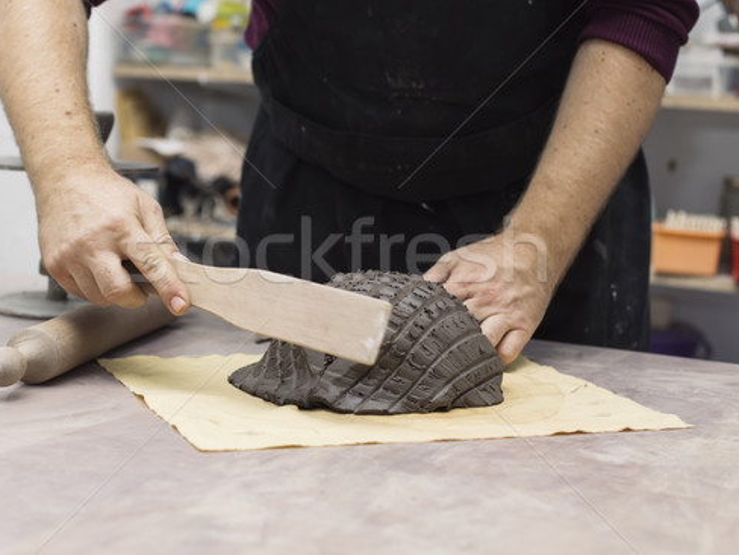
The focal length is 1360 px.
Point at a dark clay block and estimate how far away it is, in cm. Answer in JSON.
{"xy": [402, 366], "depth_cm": 103.4}
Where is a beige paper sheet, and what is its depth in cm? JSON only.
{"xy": [291, 426], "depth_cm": 98.1}
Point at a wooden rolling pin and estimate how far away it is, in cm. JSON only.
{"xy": [70, 341], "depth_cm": 108.4}
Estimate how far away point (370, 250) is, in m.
1.37
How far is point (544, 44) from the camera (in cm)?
133.3
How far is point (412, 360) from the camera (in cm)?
103.7
